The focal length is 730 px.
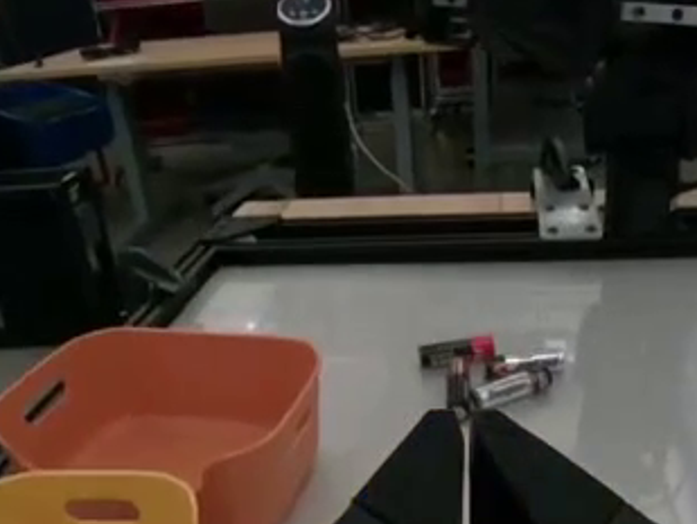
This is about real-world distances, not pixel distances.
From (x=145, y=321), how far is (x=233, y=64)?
245.2cm

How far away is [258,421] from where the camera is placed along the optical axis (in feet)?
1.370

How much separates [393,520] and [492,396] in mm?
357

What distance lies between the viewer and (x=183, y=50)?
3.174m

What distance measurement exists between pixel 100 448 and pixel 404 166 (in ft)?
9.103

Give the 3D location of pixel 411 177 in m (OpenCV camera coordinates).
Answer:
(0.271, -0.352, 3.111)

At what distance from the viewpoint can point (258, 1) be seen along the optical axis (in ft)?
11.249

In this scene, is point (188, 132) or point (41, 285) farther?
point (188, 132)

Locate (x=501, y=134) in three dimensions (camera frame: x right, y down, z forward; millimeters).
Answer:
(695, -569, 3306)

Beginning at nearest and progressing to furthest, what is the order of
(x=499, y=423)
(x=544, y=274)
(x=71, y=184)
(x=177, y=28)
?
(x=499, y=423) < (x=544, y=274) < (x=71, y=184) < (x=177, y=28)

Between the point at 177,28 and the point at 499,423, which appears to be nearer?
the point at 499,423

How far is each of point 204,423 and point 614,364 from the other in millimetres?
252

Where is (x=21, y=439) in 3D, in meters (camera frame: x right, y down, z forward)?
(-0.164, 0.090, 0.371)

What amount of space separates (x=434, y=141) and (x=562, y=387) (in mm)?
3188

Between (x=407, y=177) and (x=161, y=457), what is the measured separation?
2756mm

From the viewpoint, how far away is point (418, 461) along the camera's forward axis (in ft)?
0.272

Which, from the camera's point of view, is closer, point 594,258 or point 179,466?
point 179,466

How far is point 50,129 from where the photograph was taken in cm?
319.3

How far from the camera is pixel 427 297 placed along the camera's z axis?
559mm

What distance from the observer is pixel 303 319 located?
0.545m

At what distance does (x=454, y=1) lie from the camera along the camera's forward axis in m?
0.459

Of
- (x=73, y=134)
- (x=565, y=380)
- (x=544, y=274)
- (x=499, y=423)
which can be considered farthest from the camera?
(x=73, y=134)

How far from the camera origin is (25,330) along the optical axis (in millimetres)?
2519
